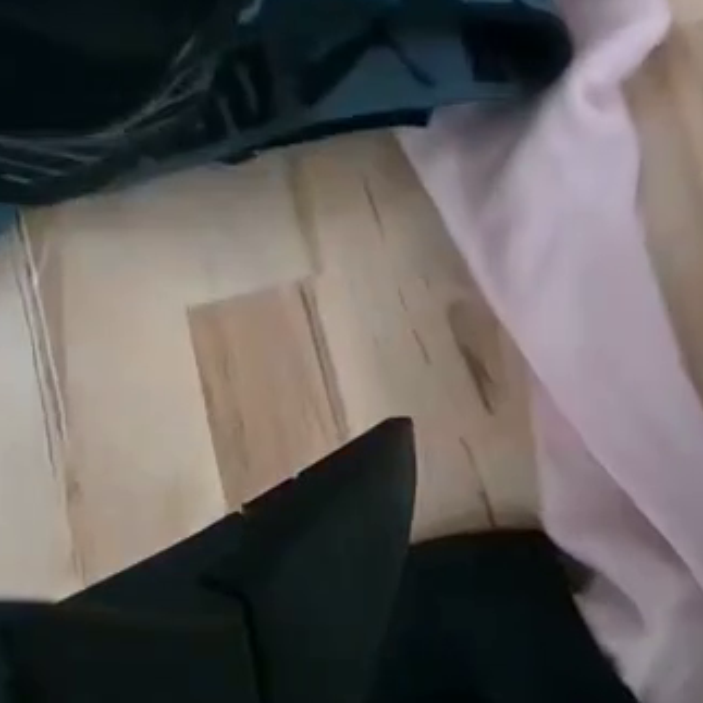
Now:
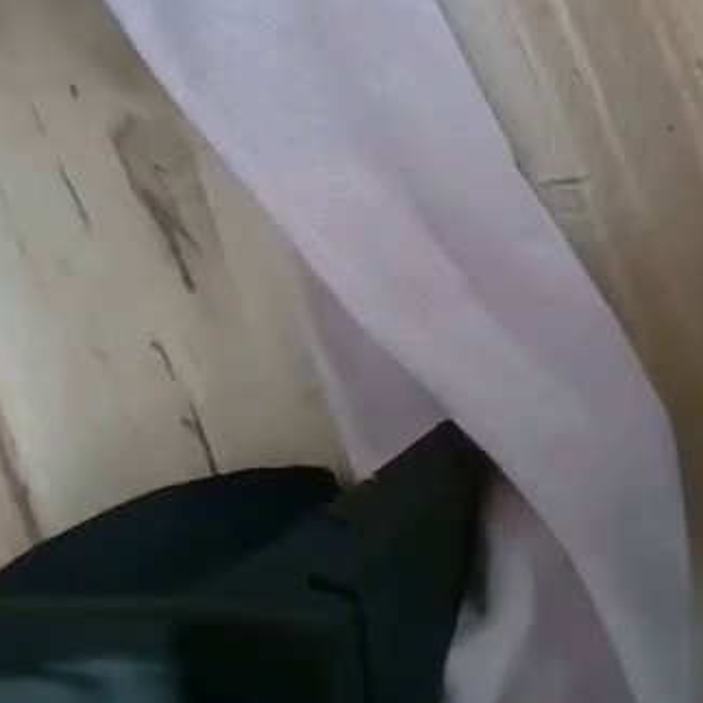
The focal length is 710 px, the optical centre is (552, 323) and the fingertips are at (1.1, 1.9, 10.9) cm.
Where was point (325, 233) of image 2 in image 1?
[564, 387]
